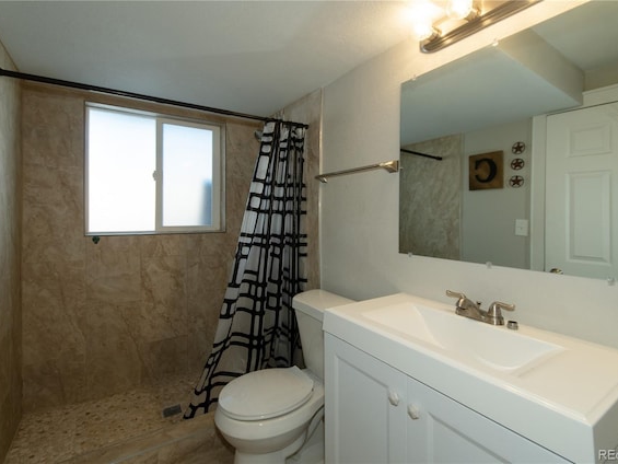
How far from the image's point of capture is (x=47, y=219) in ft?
6.73

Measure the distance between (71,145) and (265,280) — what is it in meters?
1.56

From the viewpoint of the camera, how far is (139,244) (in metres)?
2.32

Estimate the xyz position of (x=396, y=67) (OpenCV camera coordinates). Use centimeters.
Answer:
(43, -80, 150)

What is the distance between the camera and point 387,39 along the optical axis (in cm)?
147

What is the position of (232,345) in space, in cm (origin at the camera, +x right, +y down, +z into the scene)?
(-48, 71, 196)

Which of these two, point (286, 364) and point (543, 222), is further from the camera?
point (286, 364)

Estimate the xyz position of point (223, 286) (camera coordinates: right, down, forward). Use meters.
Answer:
(-0.71, 0.46, 2.64)

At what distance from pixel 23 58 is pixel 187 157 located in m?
1.05

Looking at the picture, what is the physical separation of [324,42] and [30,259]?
2186mm

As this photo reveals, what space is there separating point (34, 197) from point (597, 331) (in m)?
2.85

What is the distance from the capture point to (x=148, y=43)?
1.53 metres

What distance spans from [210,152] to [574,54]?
93.5 inches

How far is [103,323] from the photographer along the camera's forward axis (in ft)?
7.28

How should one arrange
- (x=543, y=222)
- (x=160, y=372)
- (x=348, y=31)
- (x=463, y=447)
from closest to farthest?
(x=463, y=447) → (x=543, y=222) → (x=348, y=31) → (x=160, y=372)

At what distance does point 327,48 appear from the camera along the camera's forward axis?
5.09ft

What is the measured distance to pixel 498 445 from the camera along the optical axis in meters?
0.67

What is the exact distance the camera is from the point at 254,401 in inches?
55.1

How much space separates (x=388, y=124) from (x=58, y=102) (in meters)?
2.11

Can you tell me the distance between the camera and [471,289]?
3.91 ft

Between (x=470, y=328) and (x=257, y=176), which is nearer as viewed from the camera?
(x=470, y=328)

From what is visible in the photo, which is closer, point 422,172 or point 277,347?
point 422,172

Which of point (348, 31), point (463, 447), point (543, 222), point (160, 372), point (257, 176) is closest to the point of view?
point (463, 447)
